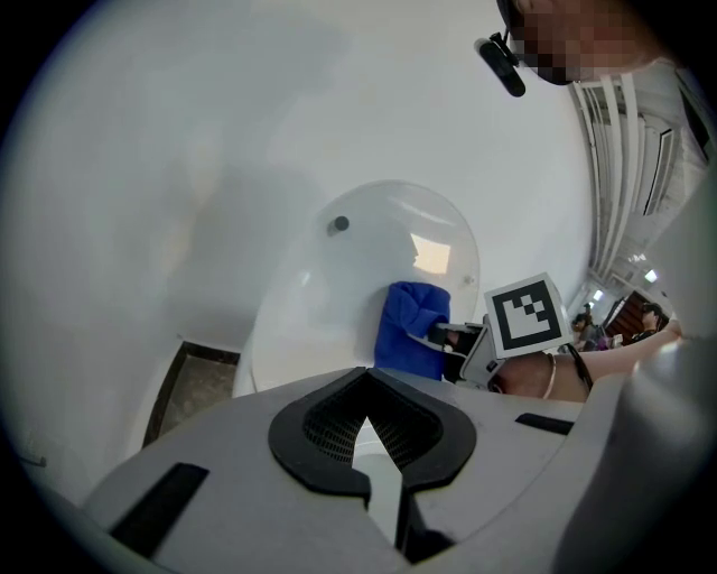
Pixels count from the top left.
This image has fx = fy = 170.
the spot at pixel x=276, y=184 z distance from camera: 37cm
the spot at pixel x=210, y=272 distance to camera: 42cm
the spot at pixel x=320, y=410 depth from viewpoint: 6cm
